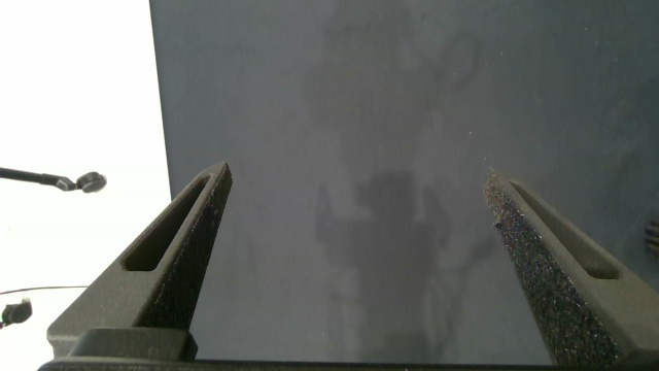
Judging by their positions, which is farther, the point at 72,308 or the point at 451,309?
the point at 451,309

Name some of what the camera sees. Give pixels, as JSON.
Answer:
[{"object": "white table", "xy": [71, 103]}]

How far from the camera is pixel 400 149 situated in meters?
0.336

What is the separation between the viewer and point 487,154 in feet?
1.055

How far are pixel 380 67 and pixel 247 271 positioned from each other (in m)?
0.260

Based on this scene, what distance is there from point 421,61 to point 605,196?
21.3 centimetres

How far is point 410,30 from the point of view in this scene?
12.86 inches

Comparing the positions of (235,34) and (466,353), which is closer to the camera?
(466,353)

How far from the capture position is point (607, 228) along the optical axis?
1.008ft

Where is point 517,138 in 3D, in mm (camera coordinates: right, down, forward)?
(179, -44, 316)

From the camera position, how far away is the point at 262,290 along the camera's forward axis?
37.0cm

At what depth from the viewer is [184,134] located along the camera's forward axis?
1.228 ft

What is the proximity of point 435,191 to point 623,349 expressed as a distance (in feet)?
0.894

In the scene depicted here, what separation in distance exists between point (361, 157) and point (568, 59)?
0.210 m

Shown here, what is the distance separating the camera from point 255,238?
36.8cm

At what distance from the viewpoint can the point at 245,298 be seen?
1.228 feet

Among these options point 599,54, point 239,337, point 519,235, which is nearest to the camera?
point 519,235

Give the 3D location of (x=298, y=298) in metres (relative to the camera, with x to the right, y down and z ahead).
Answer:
(-0.034, 0.123, 0.364)
